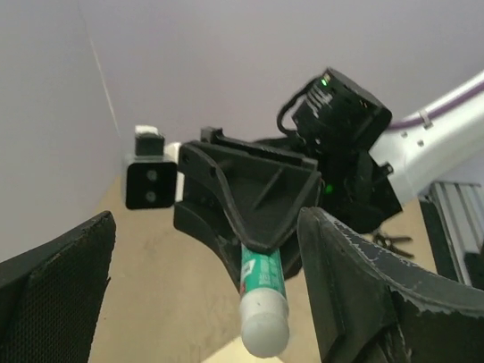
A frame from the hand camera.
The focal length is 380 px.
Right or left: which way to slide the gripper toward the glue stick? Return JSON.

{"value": "right"}

